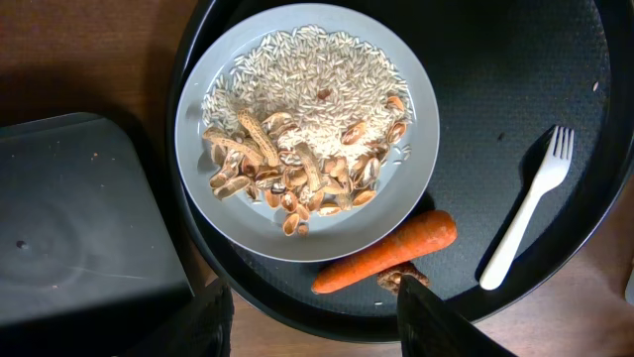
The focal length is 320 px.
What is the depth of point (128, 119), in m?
0.229
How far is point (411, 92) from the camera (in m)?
0.228
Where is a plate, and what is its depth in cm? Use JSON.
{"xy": [248, 222], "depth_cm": 25.8}
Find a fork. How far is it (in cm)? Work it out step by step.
Position in the image: (556, 164)
Edge pixels: (492, 289), (571, 129)
Size in pixels = √((571 − 492)² + (289 − 129)²) = 178 px
True size ≈ 15.8 cm
Depth = focal length × true size ÷ size in pixels = 320 × 15.8 ÷ 178 = 28.4 cm
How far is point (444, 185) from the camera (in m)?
0.270
